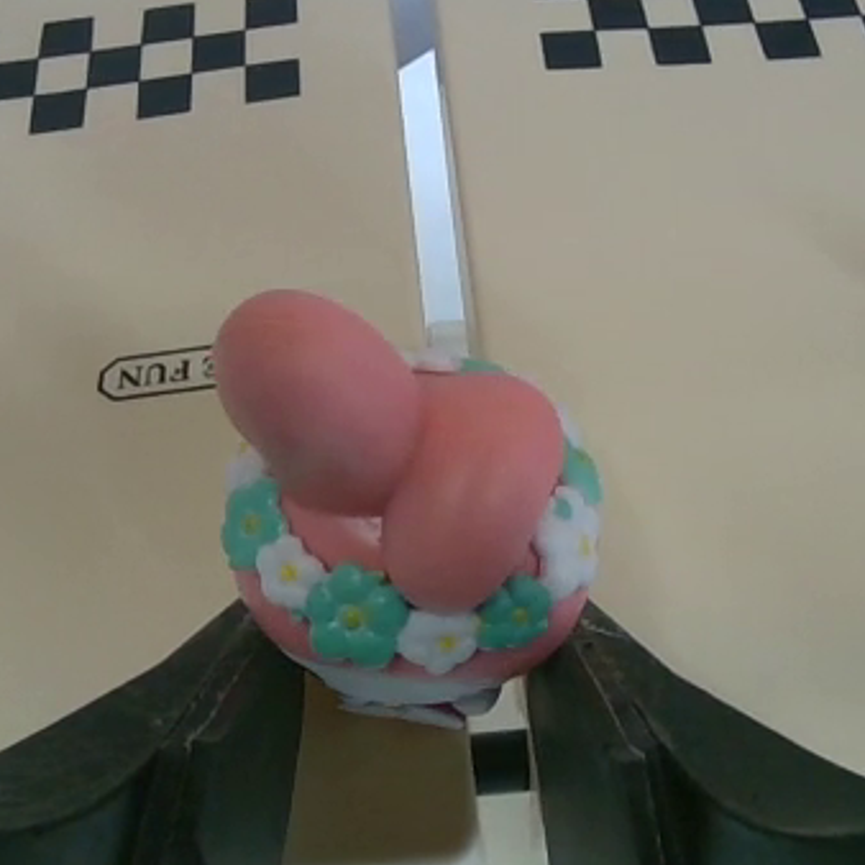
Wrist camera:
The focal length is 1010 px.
Compute the distance along the gripper's forward axis from the finger tips to the black oval-outlined label located at x=172, y=372.
a: 0.01 meters
b: 0.03 meters
c: 0.05 meters
c
Lateral offset, tool tip to the black oval-outlined label located at x=172, y=372?
a: left 0.04 meters
b: right 0.04 meters
a
Please estimate the fingertips' distance from the pink toy located at x=410, y=531.
a: 0.08 meters
b: 0.05 meters
b
